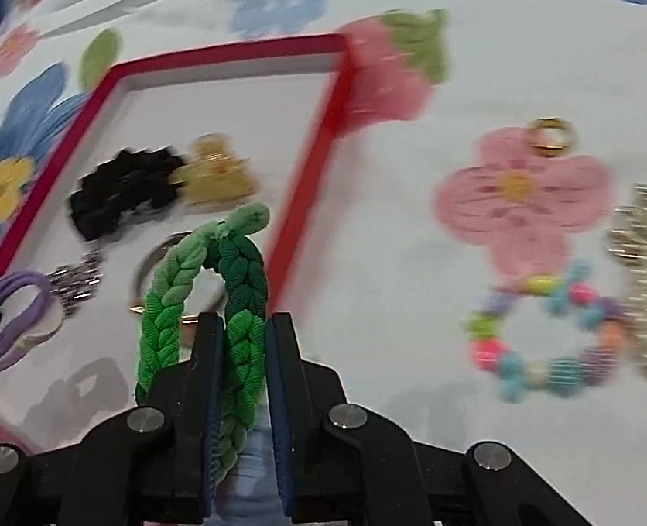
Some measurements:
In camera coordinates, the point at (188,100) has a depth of 0.32 m.
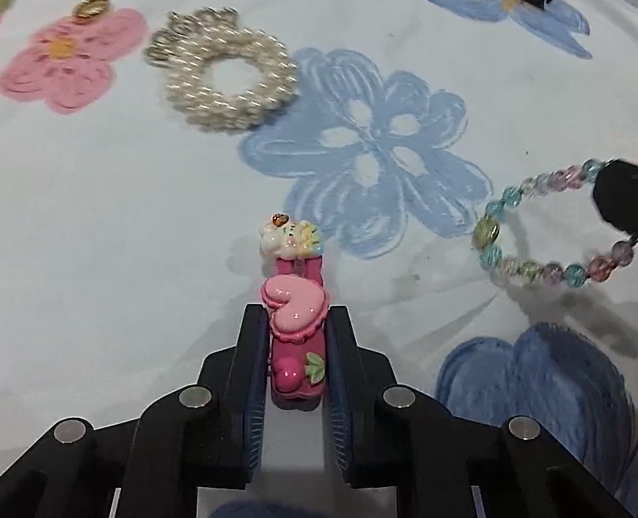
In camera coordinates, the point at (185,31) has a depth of 0.18 m.
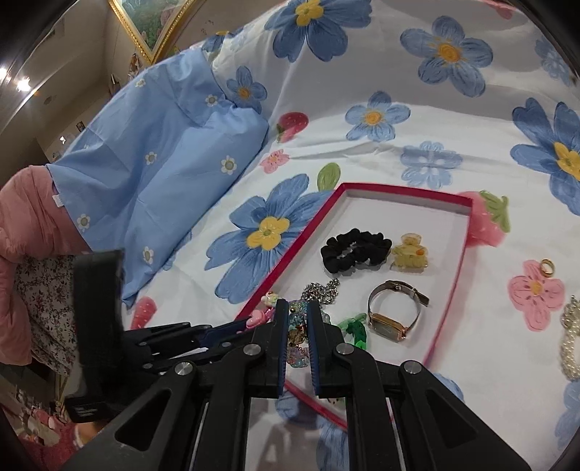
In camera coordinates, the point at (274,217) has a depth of 0.41 m.
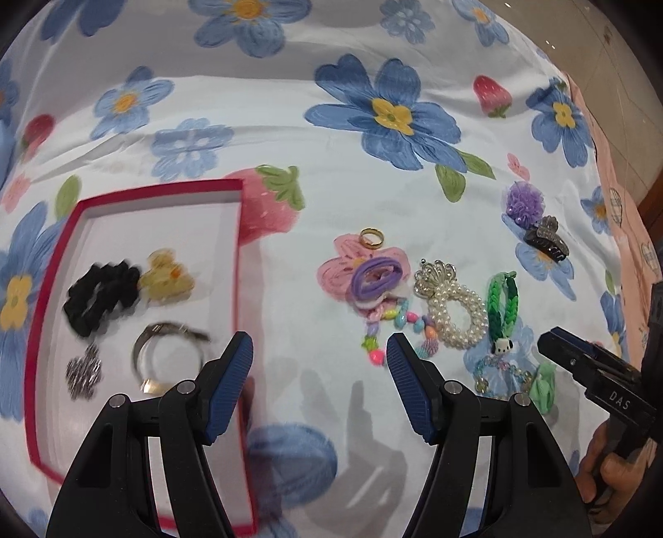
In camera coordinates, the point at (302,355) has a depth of 0.17 m.
